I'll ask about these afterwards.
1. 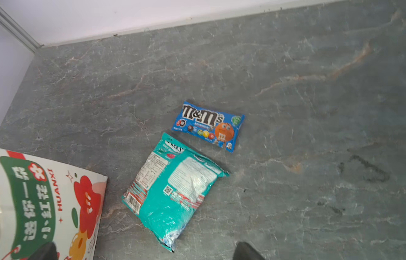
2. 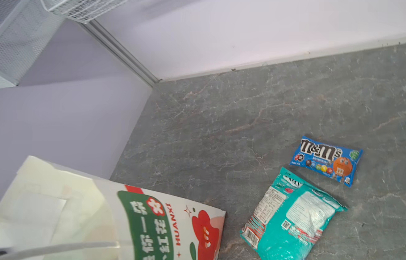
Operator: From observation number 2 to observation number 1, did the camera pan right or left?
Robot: right
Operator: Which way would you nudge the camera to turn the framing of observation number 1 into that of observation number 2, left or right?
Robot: left
